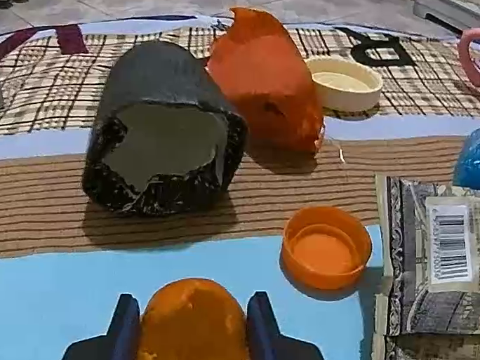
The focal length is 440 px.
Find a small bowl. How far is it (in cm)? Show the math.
Position in the image: (325, 245)
Endpoints: (284, 229), (364, 267)
Span in the image = sqrt((364 - 284)^2 + (267 - 229)^2) = 89 px
Actual span: about 4.0 cm
Distance from the camera = focal length * actual span / span in the image = 440 * 4.0 / 89 = 19.8 cm
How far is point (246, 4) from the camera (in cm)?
182.1
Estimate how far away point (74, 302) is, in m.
0.171
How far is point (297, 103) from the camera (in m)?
0.215
